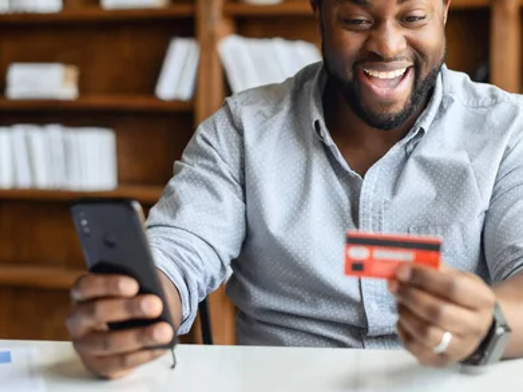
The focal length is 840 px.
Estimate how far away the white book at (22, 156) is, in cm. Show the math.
Endpoints: (18, 125), (23, 188)
Real size ≈ 25.4 cm
Size in the image = sqrt((23 - 18)^2 + (188 - 125)^2) = 63 px
Distance from the camera = focal length * real size / size in the image = 840 * 25.4 / 63 = 338.7 cm
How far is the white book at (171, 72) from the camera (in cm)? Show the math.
Endpoints: (179, 37), (162, 99)
Real size ≈ 24.8 cm
Size in the image = sqrt((179 - 162)^2 + (99 - 37)^2) = 64 px
Distance from the camera = focal length * real size / size in the image = 840 * 24.8 / 64 = 325.5 cm
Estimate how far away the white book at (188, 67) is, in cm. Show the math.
Endpoints: (194, 40), (182, 101)
Real size ≈ 23.5 cm
Size in the image = sqrt((194 - 182)^2 + (101 - 40)^2) = 62 px
Distance from the camera = focal length * real size / size in the image = 840 * 23.5 / 62 = 318.4 cm
